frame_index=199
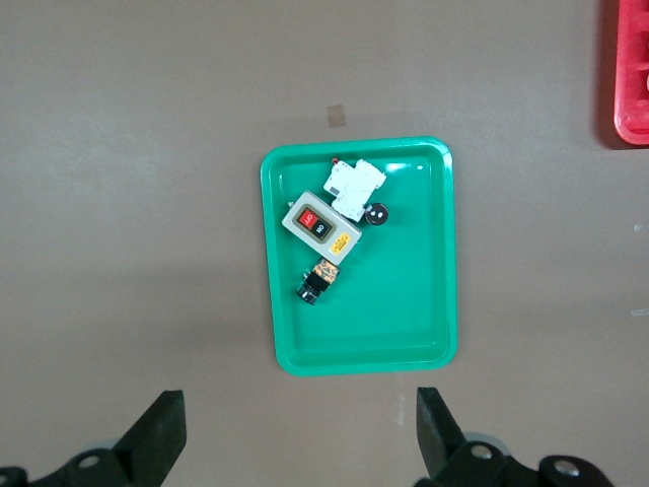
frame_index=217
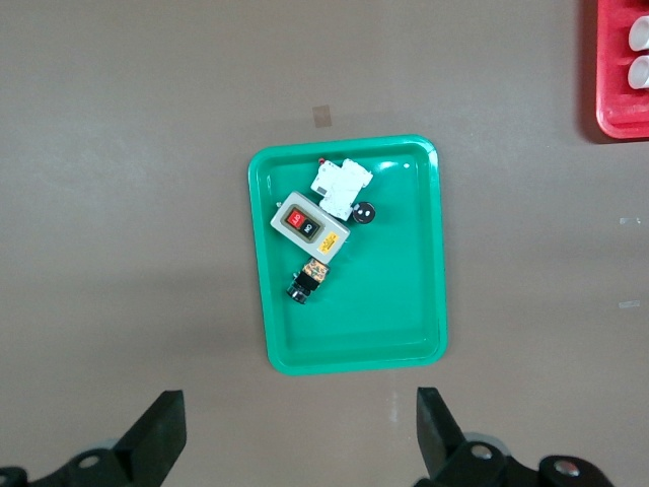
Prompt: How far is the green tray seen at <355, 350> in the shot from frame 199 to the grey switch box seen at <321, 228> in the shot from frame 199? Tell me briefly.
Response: roughly 7.9 in

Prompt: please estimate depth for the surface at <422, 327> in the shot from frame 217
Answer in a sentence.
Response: It's 23.5 in away.

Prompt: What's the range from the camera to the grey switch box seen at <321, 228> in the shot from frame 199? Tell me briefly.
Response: About 20.7 in.

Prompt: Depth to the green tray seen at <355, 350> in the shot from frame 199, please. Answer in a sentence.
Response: That's 23.5 in.

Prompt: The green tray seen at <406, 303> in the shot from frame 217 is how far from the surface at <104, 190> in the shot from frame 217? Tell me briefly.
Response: Estimated: 18.9 in.

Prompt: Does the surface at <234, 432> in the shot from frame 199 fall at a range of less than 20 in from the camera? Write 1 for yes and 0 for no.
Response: 0

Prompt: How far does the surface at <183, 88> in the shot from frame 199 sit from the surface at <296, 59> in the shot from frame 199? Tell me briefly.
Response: Around 6.6 in.

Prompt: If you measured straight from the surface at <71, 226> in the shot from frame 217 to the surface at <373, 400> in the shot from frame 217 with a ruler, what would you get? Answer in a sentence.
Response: It comes to 21.0 in.

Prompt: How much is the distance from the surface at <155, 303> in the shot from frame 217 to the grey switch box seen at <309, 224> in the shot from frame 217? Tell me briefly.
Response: Around 10.9 in.

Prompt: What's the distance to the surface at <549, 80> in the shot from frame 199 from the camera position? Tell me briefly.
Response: Maybe 21.4 in.

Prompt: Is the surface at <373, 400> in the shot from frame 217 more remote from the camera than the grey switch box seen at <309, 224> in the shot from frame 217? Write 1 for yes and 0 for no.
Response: 1

